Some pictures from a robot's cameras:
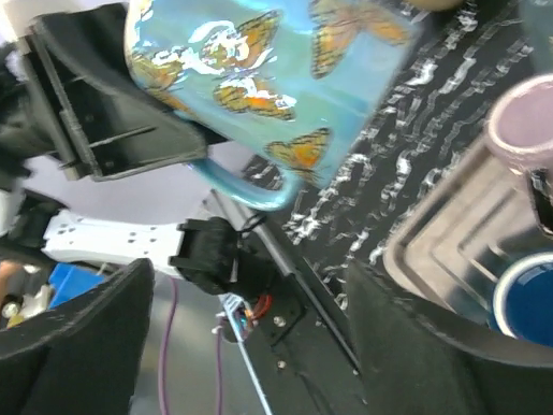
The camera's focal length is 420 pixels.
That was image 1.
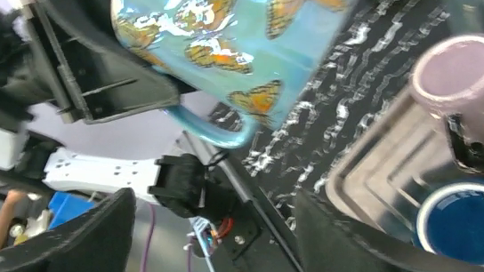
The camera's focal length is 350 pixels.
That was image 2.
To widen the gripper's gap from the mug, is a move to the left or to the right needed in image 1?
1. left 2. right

1

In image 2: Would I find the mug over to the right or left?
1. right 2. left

1

